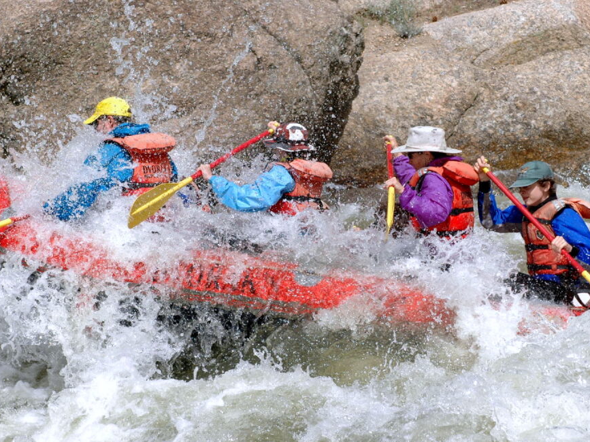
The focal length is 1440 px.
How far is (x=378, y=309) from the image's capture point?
368 inches

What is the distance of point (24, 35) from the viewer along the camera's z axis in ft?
46.7

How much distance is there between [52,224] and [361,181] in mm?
6878

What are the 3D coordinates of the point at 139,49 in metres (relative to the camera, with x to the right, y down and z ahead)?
(-1.58, -1.74, 14.64)

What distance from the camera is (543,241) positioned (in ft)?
31.1

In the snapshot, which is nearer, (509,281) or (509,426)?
(509,426)

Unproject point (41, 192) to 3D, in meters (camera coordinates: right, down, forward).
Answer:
(-1.89, -0.21, 10.77)

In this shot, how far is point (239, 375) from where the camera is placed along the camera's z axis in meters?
9.38

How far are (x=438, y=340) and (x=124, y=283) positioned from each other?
211 cm

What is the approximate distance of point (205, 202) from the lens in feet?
38.2

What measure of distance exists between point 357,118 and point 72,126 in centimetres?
382

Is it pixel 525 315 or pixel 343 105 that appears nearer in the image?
pixel 525 315

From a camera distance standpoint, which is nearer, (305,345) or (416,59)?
(305,345)

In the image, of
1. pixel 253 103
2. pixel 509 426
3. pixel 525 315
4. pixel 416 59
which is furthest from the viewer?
pixel 416 59

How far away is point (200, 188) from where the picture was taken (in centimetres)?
1279

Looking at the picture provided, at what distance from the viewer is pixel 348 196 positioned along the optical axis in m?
16.5

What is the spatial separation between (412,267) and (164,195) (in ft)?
5.88

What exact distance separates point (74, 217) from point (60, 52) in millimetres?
4345

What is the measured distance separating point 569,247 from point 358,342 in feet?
5.08

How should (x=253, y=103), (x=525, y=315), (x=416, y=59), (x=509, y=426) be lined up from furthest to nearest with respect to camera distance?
(x=416, y=59)
(x=253, y=103)
(x=525, y=315)
(x=509, y=426)

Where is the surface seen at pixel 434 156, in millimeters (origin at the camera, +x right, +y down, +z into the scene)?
(992, -457, 10251)

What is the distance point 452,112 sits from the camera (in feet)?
55.9

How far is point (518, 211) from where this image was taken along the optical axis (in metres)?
10.1
